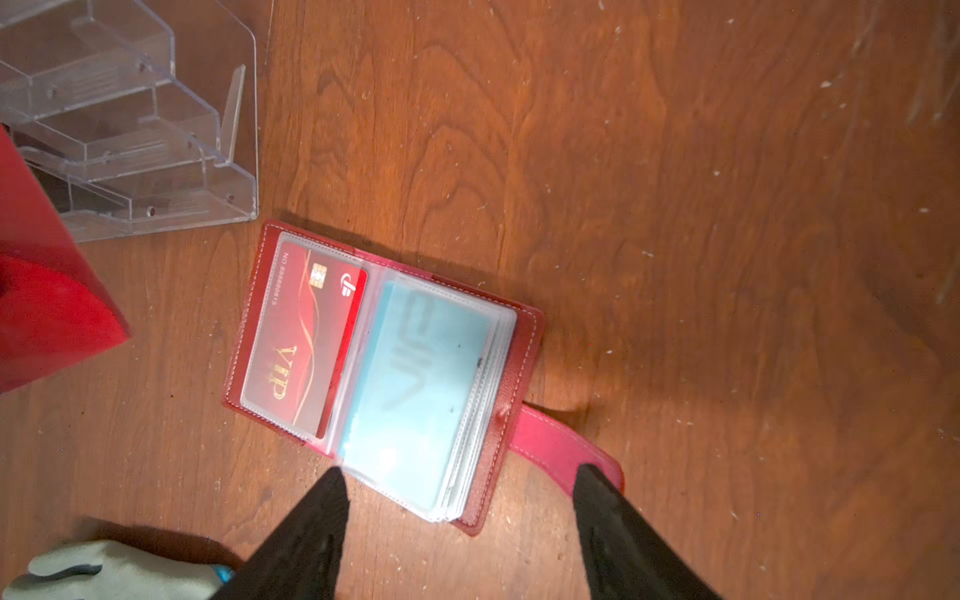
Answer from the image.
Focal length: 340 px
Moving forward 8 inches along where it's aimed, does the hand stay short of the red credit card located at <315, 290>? no
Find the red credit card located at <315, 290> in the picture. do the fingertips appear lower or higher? lower
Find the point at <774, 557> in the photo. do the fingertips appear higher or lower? higher
